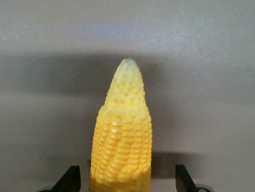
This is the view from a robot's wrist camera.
distance from fingertips to the corn at (123,144) = 6.7 cm
